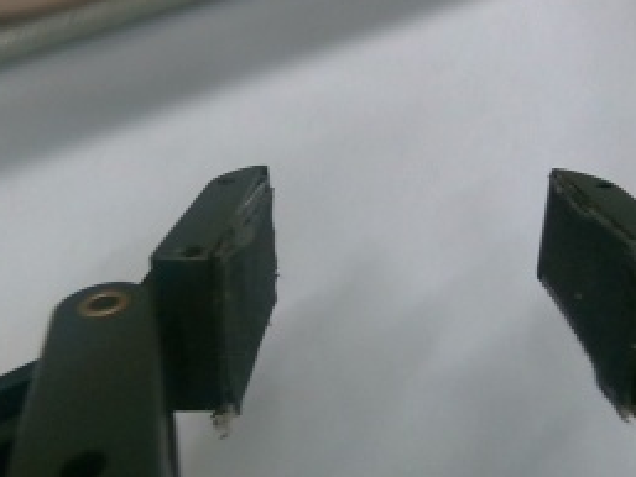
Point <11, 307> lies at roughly 13.4 centimetres from the camera.
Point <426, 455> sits 11.3 centimetres from the camera.
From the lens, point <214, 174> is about 15.3 centimetres away.
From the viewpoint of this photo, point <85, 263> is 14.0 centimetres away.
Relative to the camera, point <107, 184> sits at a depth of 15.2 centimetres.
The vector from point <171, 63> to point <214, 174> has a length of 4.9 centimetres.
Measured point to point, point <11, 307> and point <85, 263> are 1.8 centimetres apart.
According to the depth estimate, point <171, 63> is 17.6 centimetres from the camera.
